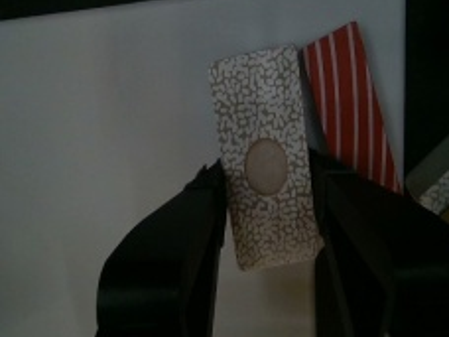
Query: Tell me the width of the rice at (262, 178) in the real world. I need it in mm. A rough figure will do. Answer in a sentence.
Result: The estimated width of the rice at (262, 178) is 34 millimeters.
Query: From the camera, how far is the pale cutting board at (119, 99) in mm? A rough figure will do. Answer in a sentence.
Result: Relative to the camera, the pale cutting board at (119, 99) sits at a depth of 163 millimeters.
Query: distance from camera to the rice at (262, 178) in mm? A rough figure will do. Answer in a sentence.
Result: The rice at (262, 178) has a depth from the camera of 129 millimeters.
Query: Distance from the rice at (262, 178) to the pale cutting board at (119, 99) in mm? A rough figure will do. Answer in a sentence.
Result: The distance of the pale cutting board at (119, 99) from the rice at (262, 178) is about 87 millimeters.
